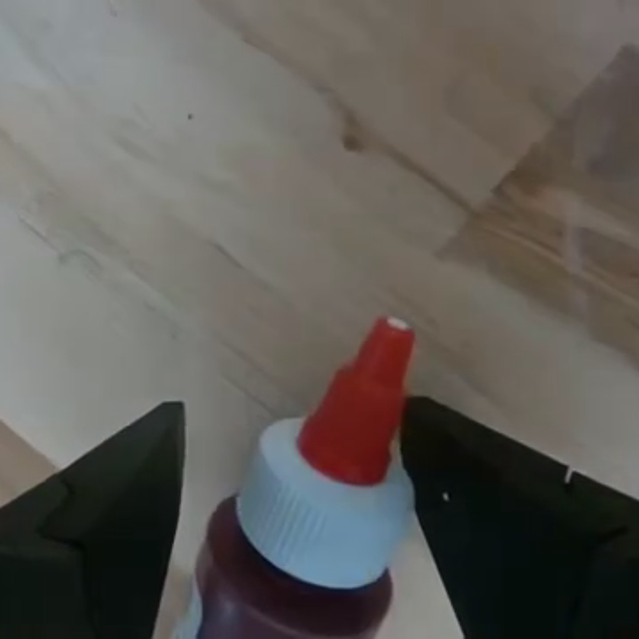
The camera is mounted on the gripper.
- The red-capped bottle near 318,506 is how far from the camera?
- 8.9 centimeters
